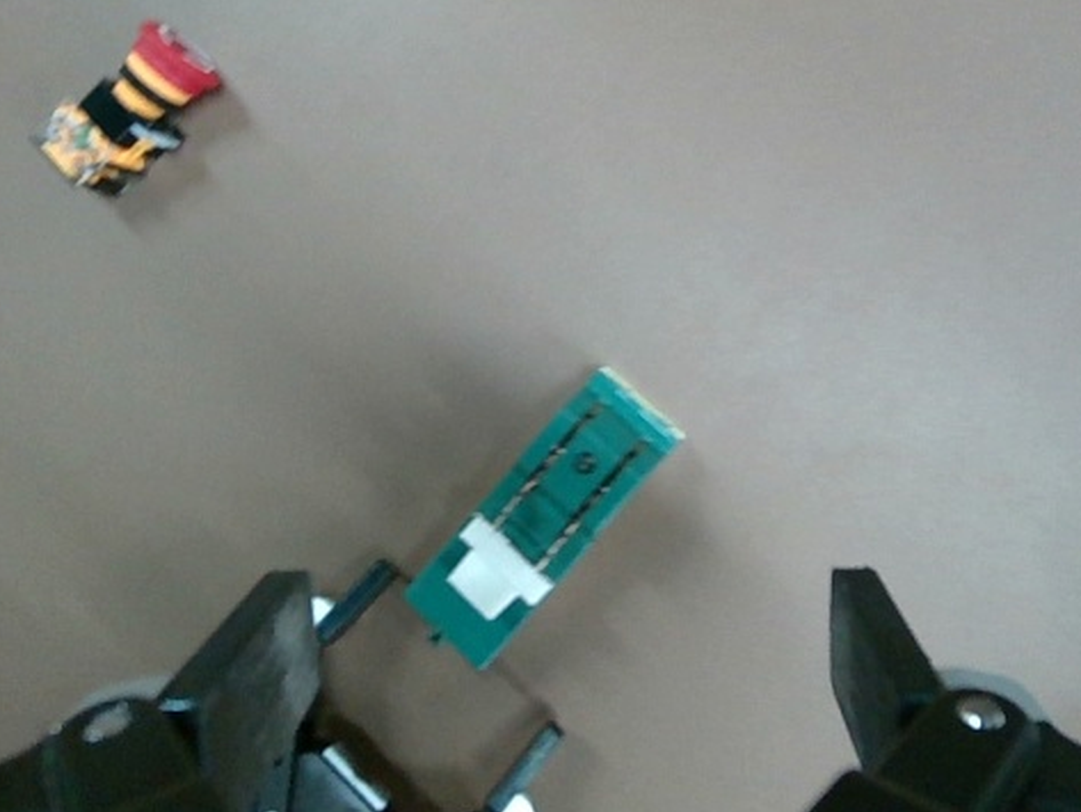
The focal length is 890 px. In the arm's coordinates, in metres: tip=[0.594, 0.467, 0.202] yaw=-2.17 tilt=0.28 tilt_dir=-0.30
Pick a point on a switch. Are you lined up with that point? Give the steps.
Switch: at (542, 513)
Going straight down, the gripper lands at: (642, 492)
Offset right in the picture ≈ -0.036 m
Offset up in the picture ≈ -0.005 m
Picture right, in the arm's axes = (cos(yaw), sin(yaw)) = (cos(-2.17), sin(-2.17)) = (-0.564, -0.826)
Picture up, in the arm's axes = (-sin(yaw), cos(yaw)) = (0.826, -0.564)
Move = offset right × picture right + offset up × picture up = -0.036 × (-0.564, -0.826) + (-0.005) × (0.826, -0.564) = (0.016, 0.033) m
New position = tip + move = (0.594, 0.467) + (0.016, 0.033) = (0.610, 0.500) m
Length of the move = √(0.016² + 0.033²) = 0.037 m
Lined up (within 0.02 m)? 0.037 ≥ 0.02, so no
